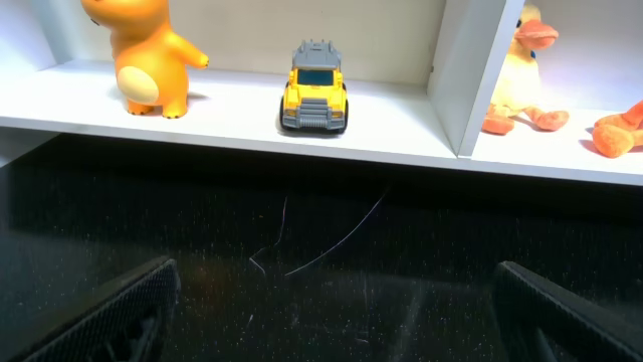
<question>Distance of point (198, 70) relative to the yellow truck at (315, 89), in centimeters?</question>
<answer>roughly 25.3 centimeters</answer>
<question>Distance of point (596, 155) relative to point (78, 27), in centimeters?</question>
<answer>roughly 65.5 centimeters</answer>
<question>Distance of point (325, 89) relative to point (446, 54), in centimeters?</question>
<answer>roughly 16.3 centimeters</answer>
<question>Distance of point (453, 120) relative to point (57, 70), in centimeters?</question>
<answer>roughly 51.5 centimeters</answer>
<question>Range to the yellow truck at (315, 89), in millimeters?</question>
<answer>roughly 289 millimeters</answer>
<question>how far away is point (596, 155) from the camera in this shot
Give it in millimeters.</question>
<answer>roughly 304 millimeters</answer>
